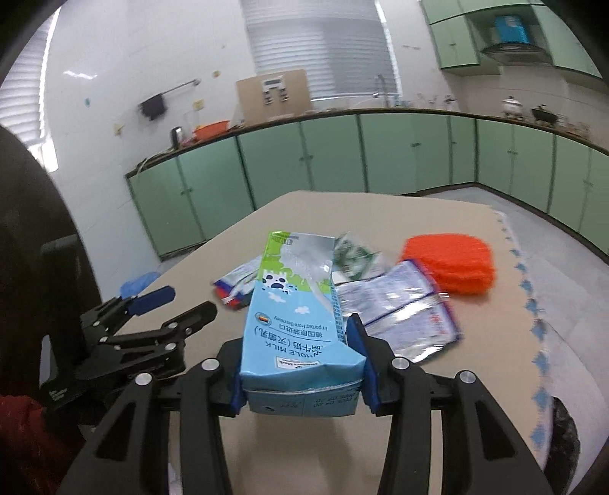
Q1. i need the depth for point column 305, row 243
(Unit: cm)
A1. 16

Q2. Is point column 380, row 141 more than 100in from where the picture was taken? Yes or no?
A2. No

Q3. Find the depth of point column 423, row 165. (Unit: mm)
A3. 1696

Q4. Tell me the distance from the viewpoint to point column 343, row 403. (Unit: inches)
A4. 3

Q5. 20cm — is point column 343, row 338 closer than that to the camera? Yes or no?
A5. Yes

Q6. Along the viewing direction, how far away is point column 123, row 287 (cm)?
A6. 114

